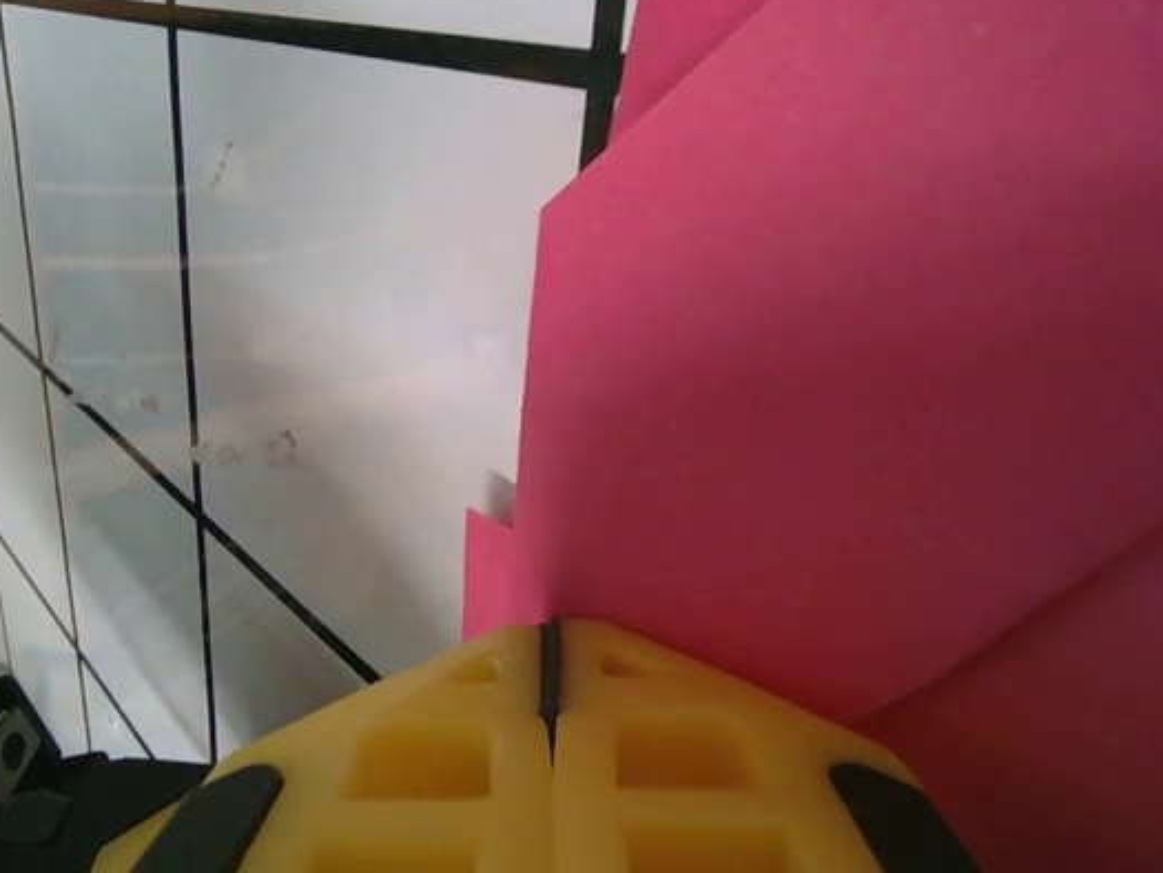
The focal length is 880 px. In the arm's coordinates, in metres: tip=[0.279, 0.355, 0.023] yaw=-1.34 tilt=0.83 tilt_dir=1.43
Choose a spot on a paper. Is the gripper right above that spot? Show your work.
Paper: pixel (889, 300)
Spot straight below the gripper: (622, 634)
Gap right in the picture ≈ 0.032 m
Gap up in the picture ≈ 0.042 m
Picture right, in the arm's axes = (cos(yaw), sin(yaw)) = (cos(-1.34), sin(-1.34)) = (0.229, -0.973)
Picture up, in the arm's axes = (-sin(yaw), cos(yaw)) = (0.973, 0.229)
Move = gap right · picture right + gap up · picture up = 0.032 · (0.229, -0.973) + 0.042 · (0.973, 0.229) = (0.048, -0.022) m
New position = tip + move = (0.279, 0.355) + (0.048, -0.022) = (0.327, 0.333) m
Length of the move = √(0.048² + (-0.022)²) = 0.053 m
Lined up (within 0.02 m)? 0.053 ≥ 0.02, so no
